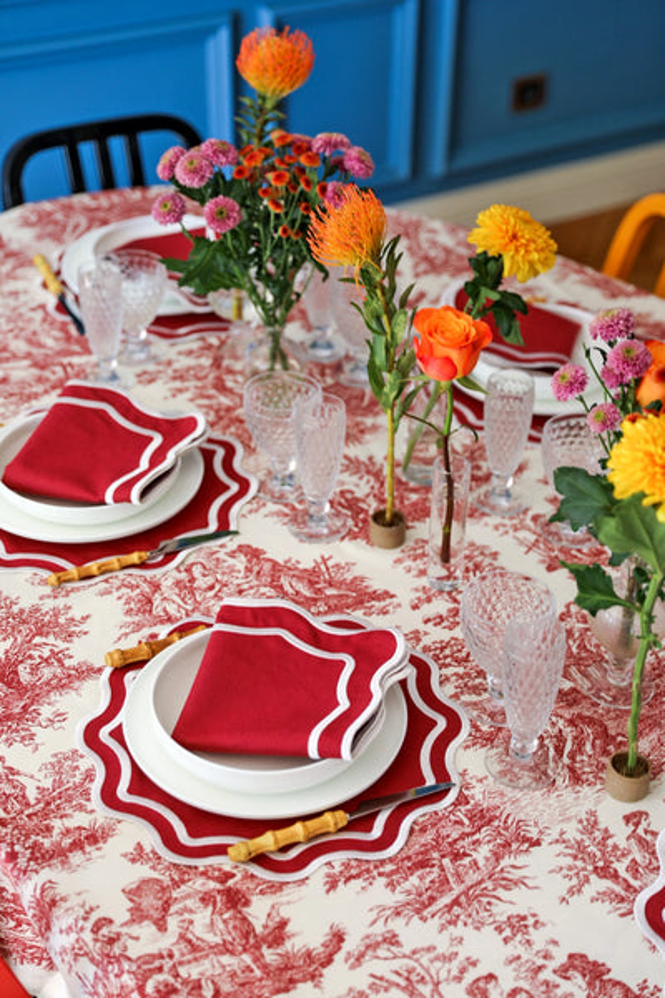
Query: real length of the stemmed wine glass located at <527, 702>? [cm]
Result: approximately 17 centimeters
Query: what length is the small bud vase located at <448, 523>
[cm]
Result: approximately 15 centimeters
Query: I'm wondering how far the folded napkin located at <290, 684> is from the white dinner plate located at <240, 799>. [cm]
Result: approximately 14 centimeters
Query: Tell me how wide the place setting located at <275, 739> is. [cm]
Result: approximately 38 centimeters
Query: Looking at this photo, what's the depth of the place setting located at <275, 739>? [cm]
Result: approximately 179 centimeters
